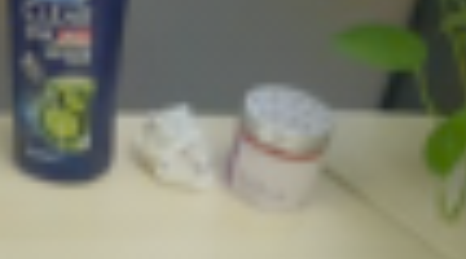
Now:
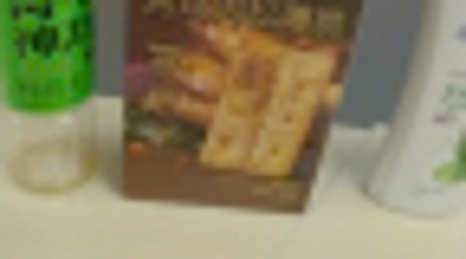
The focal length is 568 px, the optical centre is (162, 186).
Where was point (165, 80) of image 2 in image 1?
out of view
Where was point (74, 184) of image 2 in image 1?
out of view
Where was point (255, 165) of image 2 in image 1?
out of view
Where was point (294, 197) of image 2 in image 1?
out of view
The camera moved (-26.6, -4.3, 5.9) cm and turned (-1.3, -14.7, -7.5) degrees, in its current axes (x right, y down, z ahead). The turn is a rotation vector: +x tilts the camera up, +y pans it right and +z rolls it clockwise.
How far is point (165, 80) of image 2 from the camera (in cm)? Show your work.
Same point in image 1: out of view, so can't triangulate
Depth ≈ 29.9 cm
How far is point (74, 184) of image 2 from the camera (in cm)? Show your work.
Same point in image 1: out of view, so can't triangulate
Depth ≈ 36.0 cm
